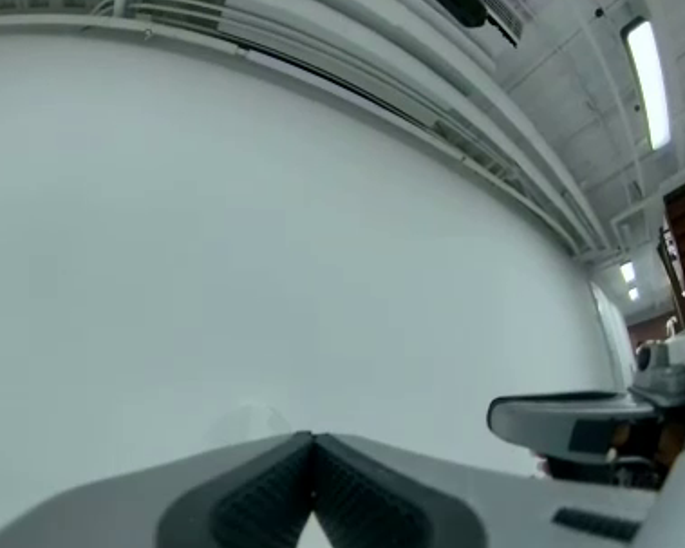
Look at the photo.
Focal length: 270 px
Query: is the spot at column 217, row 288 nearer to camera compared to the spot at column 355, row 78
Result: Yep.
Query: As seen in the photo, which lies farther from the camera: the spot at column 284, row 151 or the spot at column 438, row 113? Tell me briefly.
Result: It would be the spot at column 438, row 113.
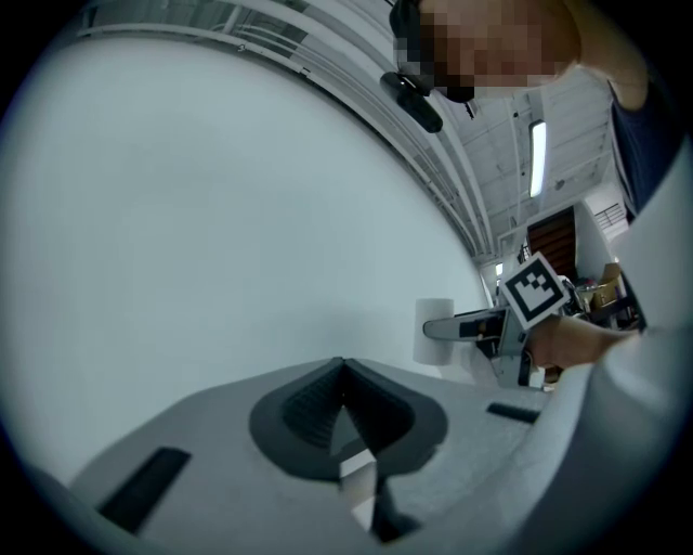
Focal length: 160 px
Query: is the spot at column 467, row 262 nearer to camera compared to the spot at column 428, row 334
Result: Nope.
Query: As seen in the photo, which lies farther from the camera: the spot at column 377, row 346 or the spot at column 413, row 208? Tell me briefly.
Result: It would be the spot at column 413, row 208.
